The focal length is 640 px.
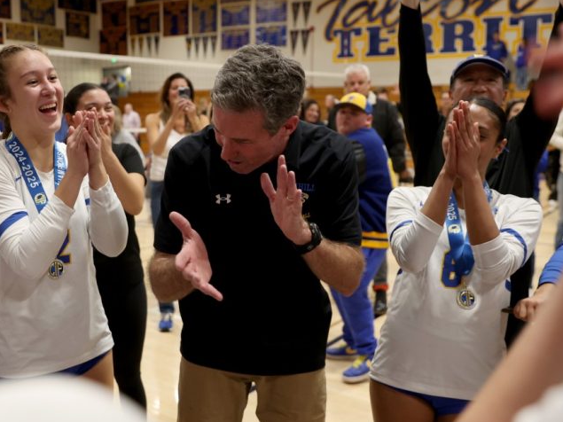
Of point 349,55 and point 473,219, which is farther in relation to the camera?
point 349,55

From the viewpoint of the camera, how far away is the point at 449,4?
53.0 ft

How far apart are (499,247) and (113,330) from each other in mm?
1848

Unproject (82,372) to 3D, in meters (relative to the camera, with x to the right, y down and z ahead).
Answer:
(-0.75, 0.61, 2.40)

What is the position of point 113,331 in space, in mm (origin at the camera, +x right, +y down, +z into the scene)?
(-816, 581, 3074)

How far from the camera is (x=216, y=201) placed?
2.19 metres

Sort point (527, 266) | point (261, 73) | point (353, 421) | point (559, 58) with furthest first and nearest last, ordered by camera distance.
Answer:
point (353, 421)
point (527, 266)
point (261, 73)
point (559, 58)

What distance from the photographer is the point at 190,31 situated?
66.5 ft

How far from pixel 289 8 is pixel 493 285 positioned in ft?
56.9

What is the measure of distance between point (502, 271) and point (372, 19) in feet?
52.3

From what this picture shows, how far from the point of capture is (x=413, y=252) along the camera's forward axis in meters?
2.18

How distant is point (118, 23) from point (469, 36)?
1213 cm

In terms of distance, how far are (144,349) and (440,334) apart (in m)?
3.17

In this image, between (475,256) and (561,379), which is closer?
(561,379)

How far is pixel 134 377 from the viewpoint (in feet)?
10.4

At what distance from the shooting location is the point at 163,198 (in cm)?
232

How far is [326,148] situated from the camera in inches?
87.8

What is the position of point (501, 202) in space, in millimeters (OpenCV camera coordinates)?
(796, -31, 2395)

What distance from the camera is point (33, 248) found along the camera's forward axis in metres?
2.13

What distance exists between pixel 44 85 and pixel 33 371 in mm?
1066

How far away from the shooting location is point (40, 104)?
240cm

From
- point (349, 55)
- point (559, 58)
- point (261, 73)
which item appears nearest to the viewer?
point (559, 58)
